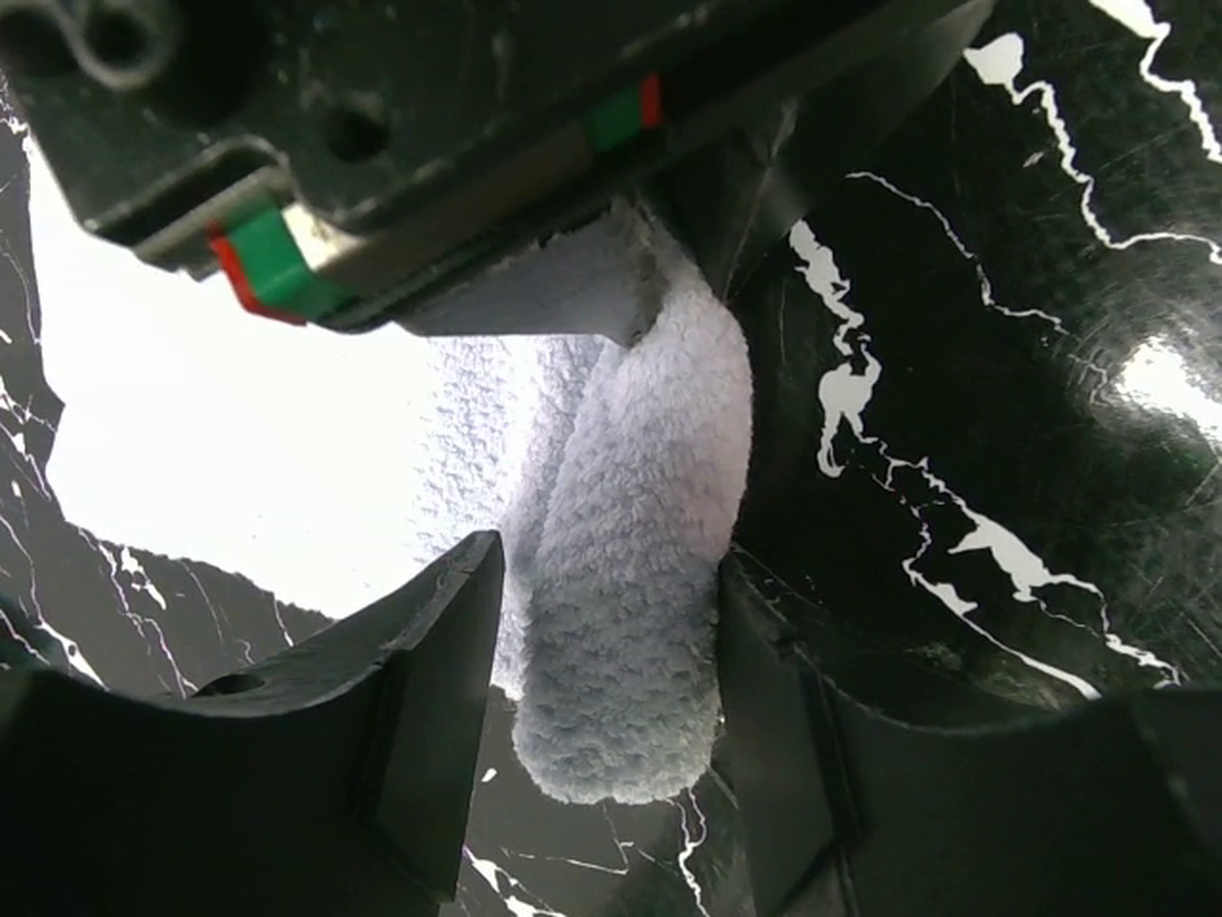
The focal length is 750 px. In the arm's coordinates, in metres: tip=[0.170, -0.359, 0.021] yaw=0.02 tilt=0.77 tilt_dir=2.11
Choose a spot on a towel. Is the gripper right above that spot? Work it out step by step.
Towel: pixel (312, 463)
Spot straight below the gripper: (604, 562)
Offset right in the picture: about -0.080 m
Offset up in the picture: about 0.013 m
Picture right, in the arm's axes = (cos(yaw), sin(yaw)) = (cos(0.02), sin(0.02)) = (1.000, 0.020)
Picture up, in the arm's axes = (-sin(yaw), cos(yaw)) = (-0.020, 1.000)
Move = offset right * picture right + offset up * picture up = -0.080 * (1.000, 0.020) + 0.013 * (-0.020, 1.000) = (-0.080, 0.011) m
Goal = tip + move = (0.170, -0.359) + (-0.080, 0.011) = (0.090, -0.348) m
Length of the move = sqrt((-0.080)^2 + 0.011^2) = 0.081 m
Lined up (within 0.02 m)? 0.081 >= 0.02, so no
